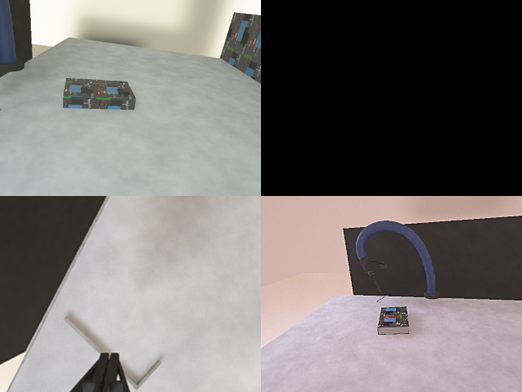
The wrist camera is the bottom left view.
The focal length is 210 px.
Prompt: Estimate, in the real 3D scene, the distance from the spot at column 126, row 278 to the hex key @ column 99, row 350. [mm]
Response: roughly 61 millimeters

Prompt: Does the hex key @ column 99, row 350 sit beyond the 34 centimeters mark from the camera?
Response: no

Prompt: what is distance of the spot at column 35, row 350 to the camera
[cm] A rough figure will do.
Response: roughly 16 centimeters

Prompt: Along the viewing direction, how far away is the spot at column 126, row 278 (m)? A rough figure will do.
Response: roughly 0.18 meters

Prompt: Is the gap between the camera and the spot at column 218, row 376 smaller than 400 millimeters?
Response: yes

